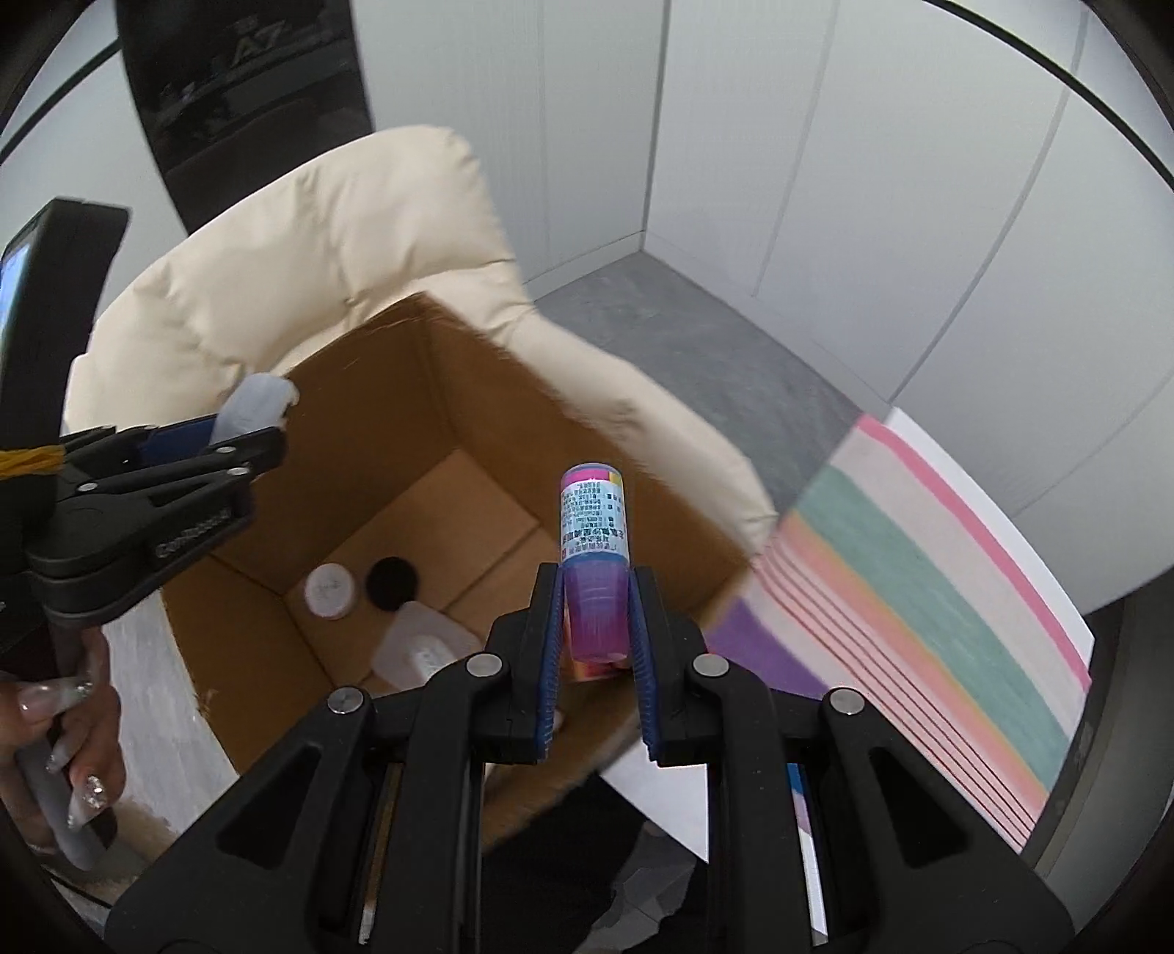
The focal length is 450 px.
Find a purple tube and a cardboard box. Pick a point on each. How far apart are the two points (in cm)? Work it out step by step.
Purple tube: pixel (593, 511), depth ≈ 12.7 cm
Cardboard box: pixel (430, 448), depth ≈ 44.8 cm
Offset across the image ≈ 16.7 cm
Depth offset = 44.8 - 12.7 = 32.1 cm
Straight-line distance = √(offset across the image² + depth offset²) = √(16.7² + 32.1²) = 36.2 cm
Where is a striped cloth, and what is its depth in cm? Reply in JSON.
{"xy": [878, 588], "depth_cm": 37.4}
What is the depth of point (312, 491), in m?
0.345
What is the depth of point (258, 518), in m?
0.304
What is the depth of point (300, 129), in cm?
57.0
